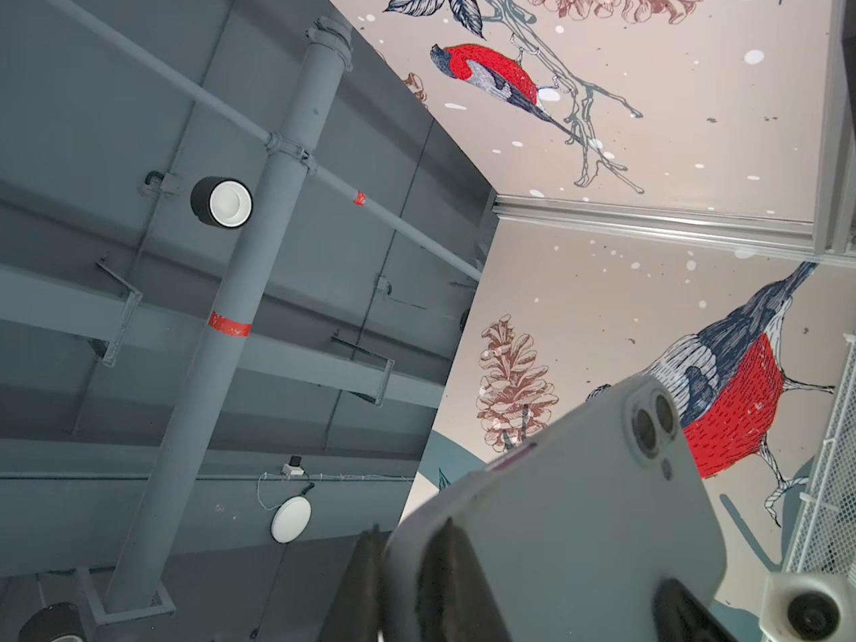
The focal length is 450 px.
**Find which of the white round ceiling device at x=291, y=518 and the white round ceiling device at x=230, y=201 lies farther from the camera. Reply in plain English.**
That's the white round ceiling device at x=291, y=518.

